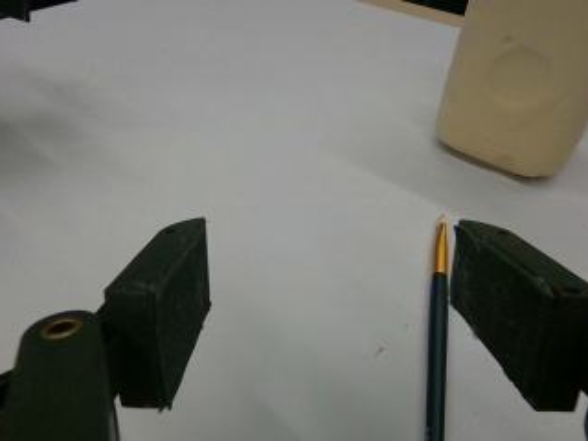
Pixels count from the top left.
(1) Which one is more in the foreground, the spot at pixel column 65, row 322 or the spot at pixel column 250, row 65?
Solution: The spot at pixel column 65, row 322 is closest.
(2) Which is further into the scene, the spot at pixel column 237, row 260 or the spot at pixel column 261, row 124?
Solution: That's the spot at pixel column 261, row 124.
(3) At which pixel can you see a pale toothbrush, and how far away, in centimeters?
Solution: I can't answer that: there isn't a pale toothbrush in the photo.
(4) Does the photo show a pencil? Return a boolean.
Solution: True
